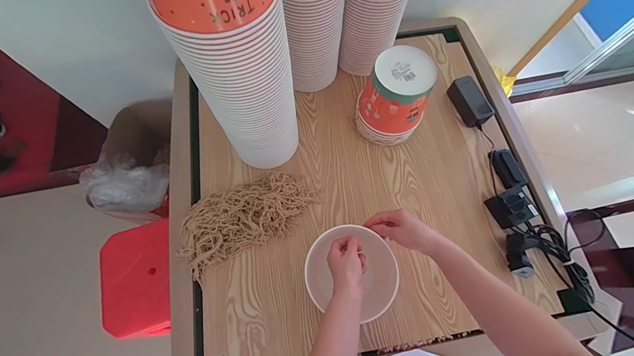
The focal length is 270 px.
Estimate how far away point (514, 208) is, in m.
0.603
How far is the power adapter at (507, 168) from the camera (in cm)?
68.2
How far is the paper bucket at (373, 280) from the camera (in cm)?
54.3
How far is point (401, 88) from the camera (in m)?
0.584
